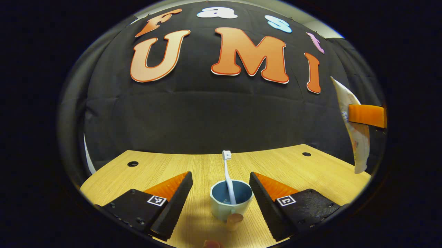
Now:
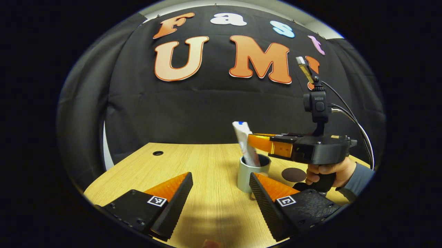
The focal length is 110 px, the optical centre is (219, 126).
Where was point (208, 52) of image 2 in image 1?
[188, 47]
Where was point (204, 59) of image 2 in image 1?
[182, 55]
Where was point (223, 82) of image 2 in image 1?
[205, 81]
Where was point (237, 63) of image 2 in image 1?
[221, 58]
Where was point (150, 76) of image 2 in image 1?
[126, 78]
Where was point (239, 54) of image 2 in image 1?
[225, 48]
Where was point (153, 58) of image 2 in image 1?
[131, 58]
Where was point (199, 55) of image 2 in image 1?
[176, 51]
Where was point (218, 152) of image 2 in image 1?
[197, 165]
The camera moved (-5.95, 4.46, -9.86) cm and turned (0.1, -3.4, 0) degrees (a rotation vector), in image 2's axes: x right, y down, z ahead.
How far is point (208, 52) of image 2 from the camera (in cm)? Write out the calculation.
Same point in image 1: (188, 47)
Lens distortion: too large to triangulate
Depth by eye ≈ 47.2 cm
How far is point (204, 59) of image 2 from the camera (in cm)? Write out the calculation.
Same point in image 1: (182, 55)
Lens distortion: too large to triangulate
Depth by eye ≈ 48.6 cm
